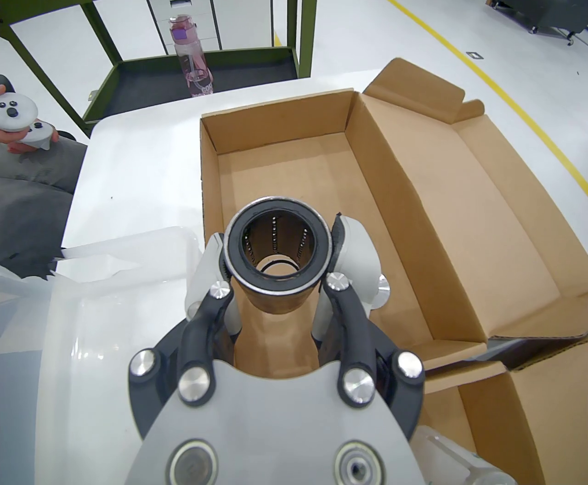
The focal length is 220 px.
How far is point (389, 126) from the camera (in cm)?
26.6
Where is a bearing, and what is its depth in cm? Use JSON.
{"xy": [280, 294], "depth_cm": 9.7}
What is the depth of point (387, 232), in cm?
27.0
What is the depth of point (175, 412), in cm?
5.2
